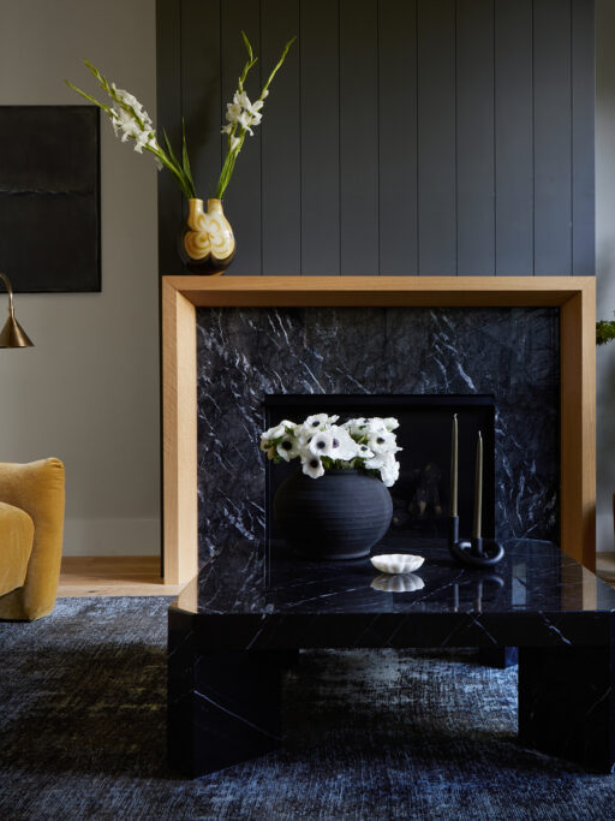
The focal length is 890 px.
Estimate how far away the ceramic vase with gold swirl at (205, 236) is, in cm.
365.8
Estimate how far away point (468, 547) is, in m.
2.289
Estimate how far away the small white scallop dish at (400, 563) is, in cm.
216.6
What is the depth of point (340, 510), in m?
2.309
